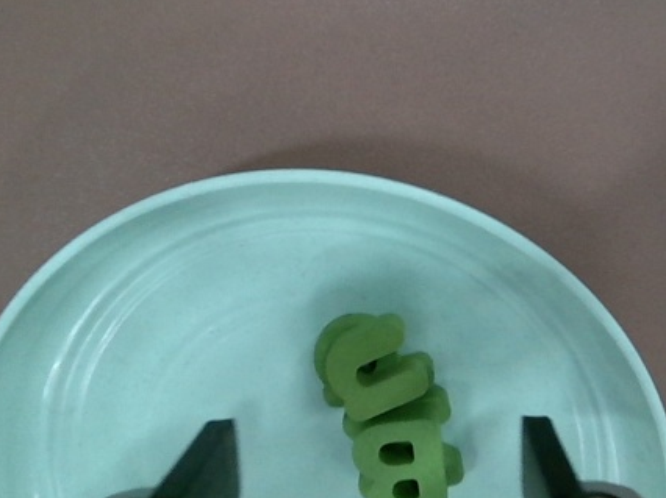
Question: How far should the hand move laterally to line up with the green letters located at (390, 433)? Measure in cm.
Answer: Right 0.3 centimeters

Question: Need depth of the green letters located at (390, 433) from the camera. Measure in cm.
Answer: 16.4 centimeters

